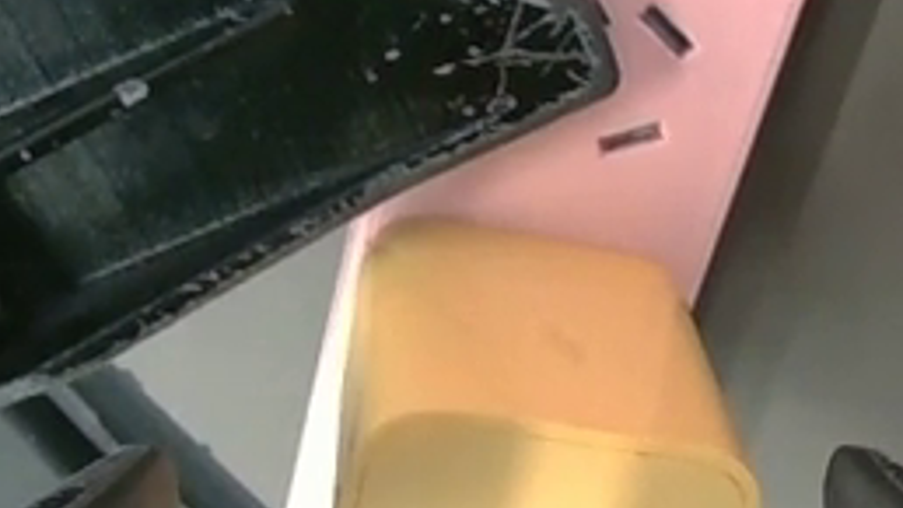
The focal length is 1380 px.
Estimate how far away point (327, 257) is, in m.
0.26
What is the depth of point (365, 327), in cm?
15.1
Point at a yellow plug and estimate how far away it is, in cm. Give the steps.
Position in the image: (544, 478)
Edge pixels: (349, 413), (748, 464)
Apparent size = √((748 − 349)² + (464 − 413)²) = 402 px
Real size ≈ 4.0 cm
Depth = focal length × real size ÷ apparent size = 1380 × 4.0 ÷ 402 = 13.7 cm
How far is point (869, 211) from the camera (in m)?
0.17
